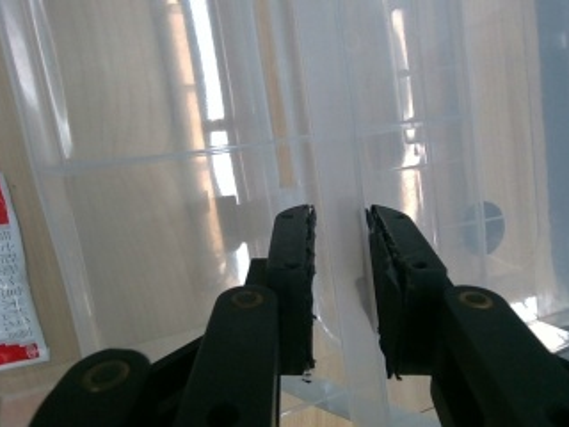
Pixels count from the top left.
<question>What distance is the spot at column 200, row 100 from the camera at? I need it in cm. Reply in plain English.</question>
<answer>The camera's distance to the spot at column 200, row 100 comes out to 26.3 cm.</answer>
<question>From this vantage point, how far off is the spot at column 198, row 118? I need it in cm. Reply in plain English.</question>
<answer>The distance between the lens and the spot at column 198, row 118 is 26.4 cm.</answer>
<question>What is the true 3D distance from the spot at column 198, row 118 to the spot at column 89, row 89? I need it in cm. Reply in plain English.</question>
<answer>The 3D distance between the spot at column 198, row 118 and the spot at column 89, row 89 comes to 6.7 cm.</answer>
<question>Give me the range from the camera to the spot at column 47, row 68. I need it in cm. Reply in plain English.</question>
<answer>From the viewpoint of this photo, the spot at column 47, row 68 is 24.0 cm away.</answer>
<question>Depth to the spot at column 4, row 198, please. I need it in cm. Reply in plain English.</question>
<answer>The depth of the spot at column 4, row 198 is 23.3 cm.</answer>
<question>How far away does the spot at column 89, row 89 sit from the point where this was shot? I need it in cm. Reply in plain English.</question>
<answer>The spot at column 89, row 89 is at a depth of 24.7 cm.</answer>
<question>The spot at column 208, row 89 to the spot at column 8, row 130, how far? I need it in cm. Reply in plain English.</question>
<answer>The distance of the spot at column 208, row 89 from the spot at column 8, row 130 is about 12.1 cm.</answer>
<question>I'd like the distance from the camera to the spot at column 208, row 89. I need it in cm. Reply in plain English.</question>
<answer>In camera coordinates, the spot at column 208, row 89 has a depth of 26.3 cm.</answer>
